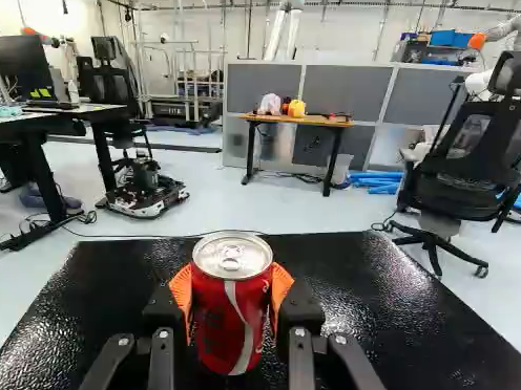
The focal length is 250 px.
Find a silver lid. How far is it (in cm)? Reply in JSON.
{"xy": [232, 257], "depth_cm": 16.4}
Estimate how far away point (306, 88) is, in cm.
260.3
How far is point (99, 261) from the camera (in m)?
0.32
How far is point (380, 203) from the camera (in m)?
2.47
